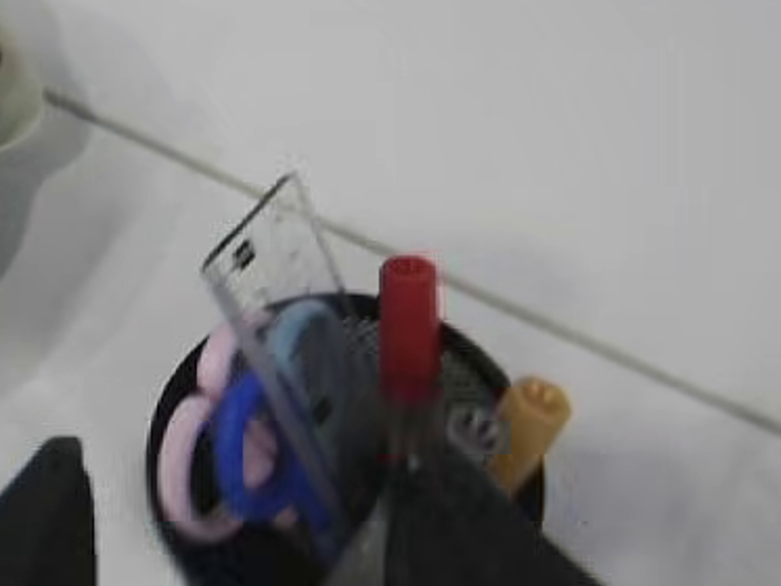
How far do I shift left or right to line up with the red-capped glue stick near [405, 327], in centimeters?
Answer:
3.4 centimeters right
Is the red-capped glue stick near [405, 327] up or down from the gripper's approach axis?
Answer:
down
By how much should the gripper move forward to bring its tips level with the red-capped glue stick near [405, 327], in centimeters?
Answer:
about 7.7 centimeters
